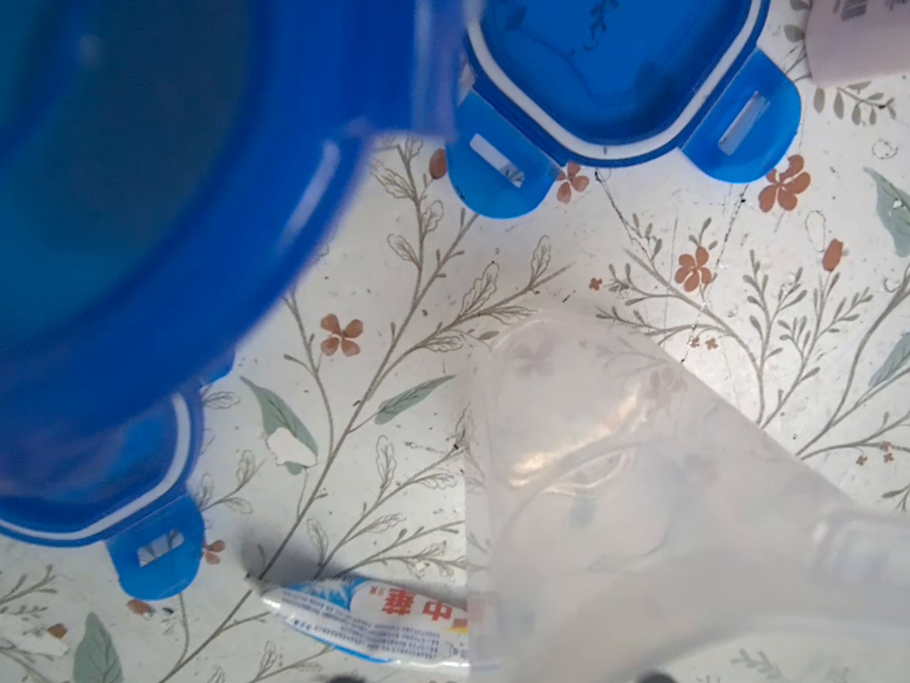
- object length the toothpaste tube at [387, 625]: 0.073 m
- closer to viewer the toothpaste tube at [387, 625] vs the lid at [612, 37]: the lid
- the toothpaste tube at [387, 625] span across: 0.028 m
